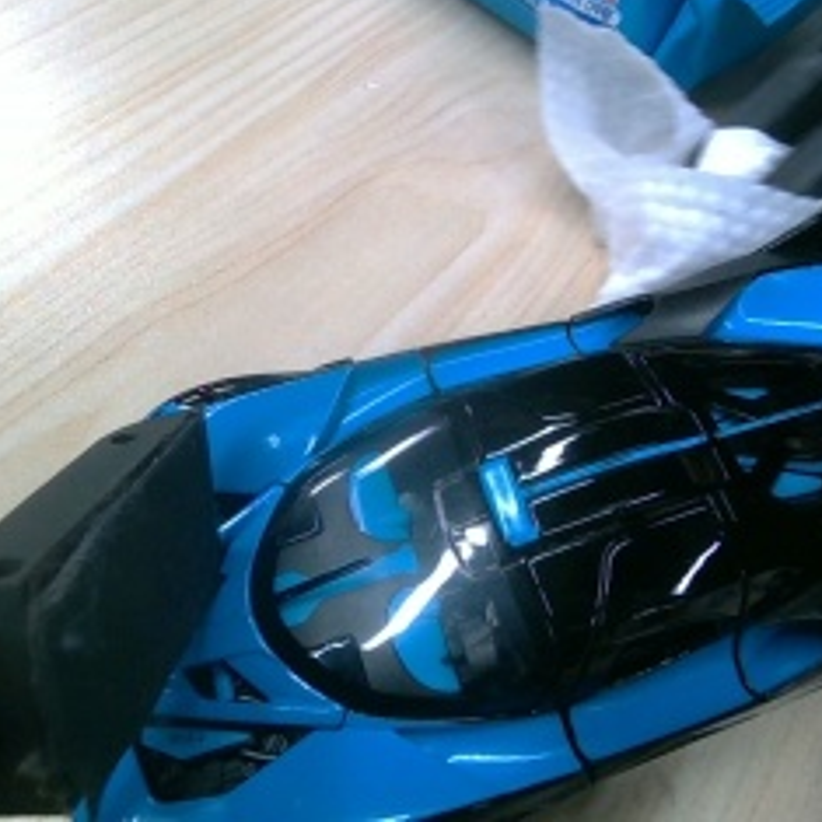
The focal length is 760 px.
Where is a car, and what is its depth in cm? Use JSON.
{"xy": [529, 505], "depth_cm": 9.3}
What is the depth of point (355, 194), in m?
0.167
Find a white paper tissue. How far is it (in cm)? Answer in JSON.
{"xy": [669, 173], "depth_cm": 14.1}
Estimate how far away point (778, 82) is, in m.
0.142
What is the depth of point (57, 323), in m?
0.142
